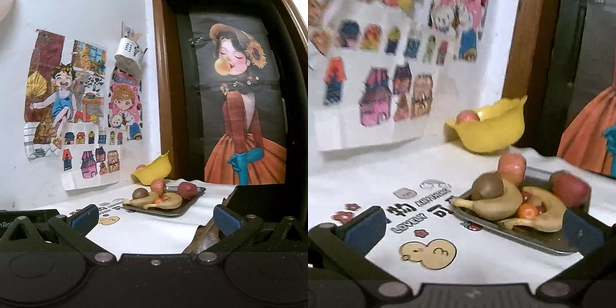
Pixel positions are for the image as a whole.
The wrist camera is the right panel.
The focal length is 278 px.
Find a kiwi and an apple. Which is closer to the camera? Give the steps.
Kiwi: pixel (487, 187), depth ≈ 42.1 cm
Apple: pixel (511, 167), depth ≈ 51.1 cm
Depths: 42.1 < 51.1
Answer: kiwi
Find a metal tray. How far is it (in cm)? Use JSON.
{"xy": [531, 238], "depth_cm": 34.9}
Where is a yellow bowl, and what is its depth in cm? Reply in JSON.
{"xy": [490, 133], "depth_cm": 66.1}
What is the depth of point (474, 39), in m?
0.759
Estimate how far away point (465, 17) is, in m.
0.687
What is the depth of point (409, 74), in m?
0.564
